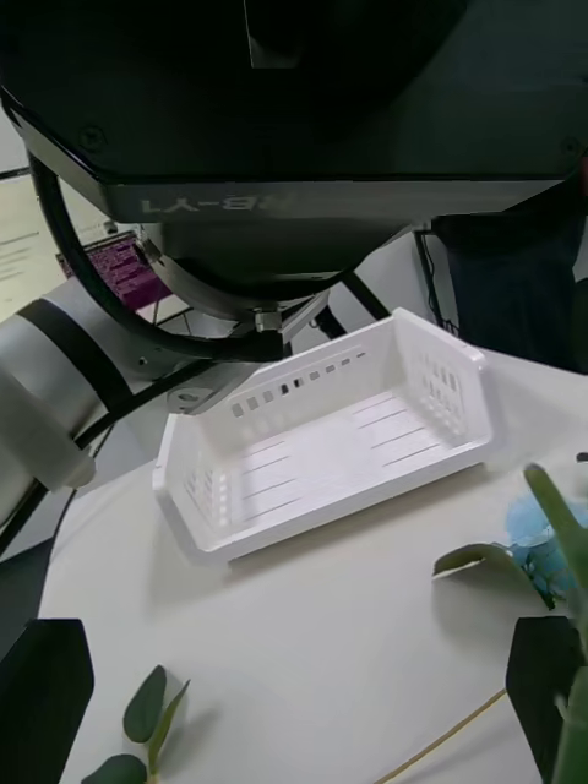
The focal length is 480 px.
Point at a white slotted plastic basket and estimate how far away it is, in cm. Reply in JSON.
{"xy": [403, 401], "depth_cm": 68.6}
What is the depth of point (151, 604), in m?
0.513
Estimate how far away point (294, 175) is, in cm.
8.7
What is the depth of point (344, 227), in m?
0.124
